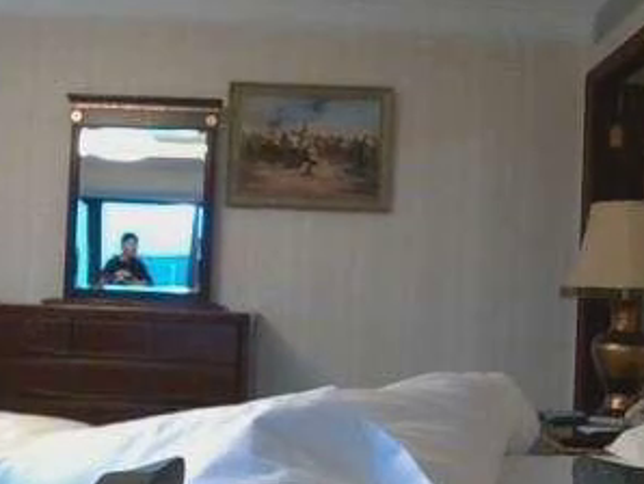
Between the surface at (435, 444) and the surface at (621, 74), which is at greater depth? Answer: The surface at (621, 74) is further away.
Tell me the distance from the viewpoint to the surface at (303, 292). I need it in cm. Answer: I'd say 411 centimetres.
How far is the surface at (59, 113) from where the picture was taken (cm)? Answer: The camera is 415 centimetres from the surface at (59, 113).
What's the camera depth reading for the surface at (98, 22) (cm)? Answer: Around 418 centimetres.
